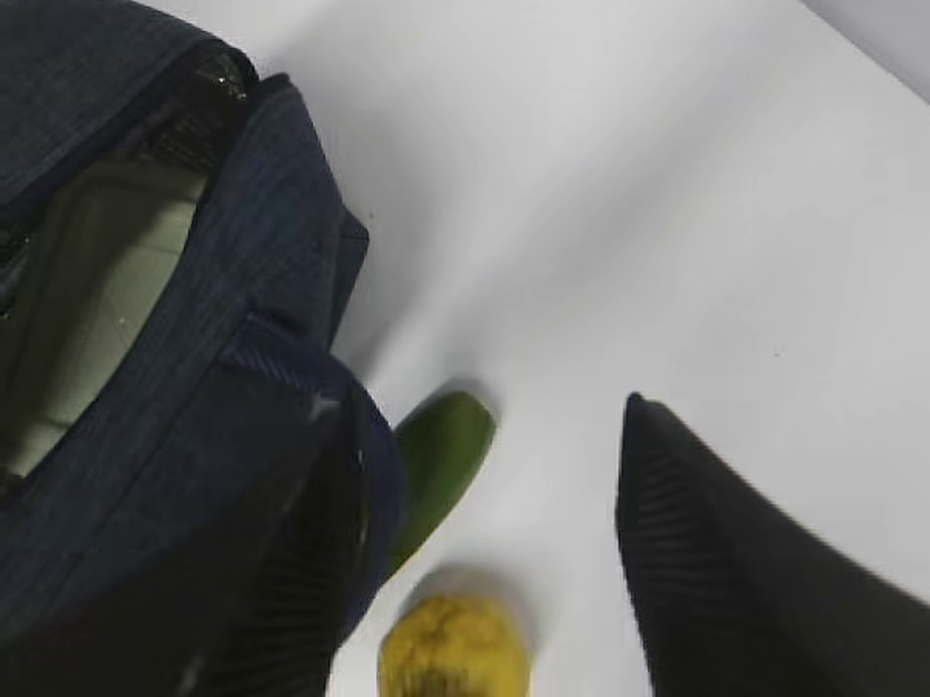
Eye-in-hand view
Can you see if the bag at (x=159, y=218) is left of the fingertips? yep
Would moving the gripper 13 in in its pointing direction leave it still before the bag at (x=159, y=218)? nope
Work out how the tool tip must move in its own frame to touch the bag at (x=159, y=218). left 5.3 in, down 1.1 in, forward 8.1 in
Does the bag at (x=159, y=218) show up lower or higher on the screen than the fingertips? higher
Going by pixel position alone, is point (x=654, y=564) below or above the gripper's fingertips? below
